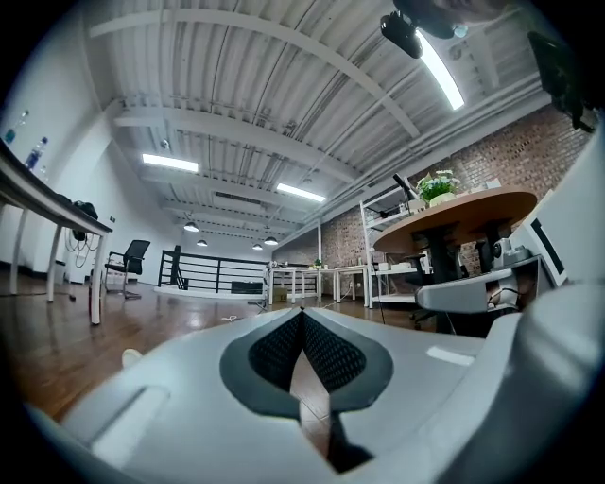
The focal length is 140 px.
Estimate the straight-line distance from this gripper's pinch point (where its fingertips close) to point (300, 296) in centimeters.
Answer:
406.5

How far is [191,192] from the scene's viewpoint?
12.222 ft

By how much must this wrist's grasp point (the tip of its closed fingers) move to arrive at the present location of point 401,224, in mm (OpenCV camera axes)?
(394, -109, 398)

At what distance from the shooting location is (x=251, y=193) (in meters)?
3.731

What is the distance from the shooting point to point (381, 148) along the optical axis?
2.431 meters

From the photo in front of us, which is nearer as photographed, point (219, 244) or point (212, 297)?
point (212, 297)

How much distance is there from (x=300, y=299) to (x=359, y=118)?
3.964m

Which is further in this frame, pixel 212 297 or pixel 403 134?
pixel 212 297

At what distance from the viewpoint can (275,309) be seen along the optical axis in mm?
2204

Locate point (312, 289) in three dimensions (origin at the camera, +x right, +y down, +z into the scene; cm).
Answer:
(33.7, 167.1, 443.7)

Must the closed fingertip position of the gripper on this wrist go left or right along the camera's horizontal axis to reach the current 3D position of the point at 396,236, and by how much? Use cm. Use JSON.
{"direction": "right", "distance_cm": 45.2}

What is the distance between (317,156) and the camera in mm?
2541

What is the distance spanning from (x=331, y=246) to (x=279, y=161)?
2739 mm

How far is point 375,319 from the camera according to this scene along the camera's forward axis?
147.6 centimetres

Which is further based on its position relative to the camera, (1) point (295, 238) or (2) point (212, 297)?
(1) point (295, 238)

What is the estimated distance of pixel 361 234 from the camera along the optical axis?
3.303 metres

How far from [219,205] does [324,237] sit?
3.860 m

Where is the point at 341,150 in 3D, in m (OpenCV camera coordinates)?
(0.815, -1.797, 2.601)

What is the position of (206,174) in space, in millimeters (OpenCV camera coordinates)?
(-2449, -1641, 3080)

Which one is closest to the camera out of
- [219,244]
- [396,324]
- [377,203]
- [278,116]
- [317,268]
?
[396,324]

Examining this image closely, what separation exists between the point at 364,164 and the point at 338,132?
1.082 metres

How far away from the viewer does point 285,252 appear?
22.256ft

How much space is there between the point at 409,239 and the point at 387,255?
2326mm

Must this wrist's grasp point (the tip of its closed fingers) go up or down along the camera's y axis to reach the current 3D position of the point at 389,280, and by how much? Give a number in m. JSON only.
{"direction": "down", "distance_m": 0.768}

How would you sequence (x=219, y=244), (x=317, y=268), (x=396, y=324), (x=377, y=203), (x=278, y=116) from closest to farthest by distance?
(x=396, y=324) → (x=278, y=116) → (x=377, y=203) → (x=317, y=268) → (x=219, y=244)

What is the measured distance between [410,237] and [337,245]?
3417 millimetres

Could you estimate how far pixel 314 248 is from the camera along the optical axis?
505.5 centimetres
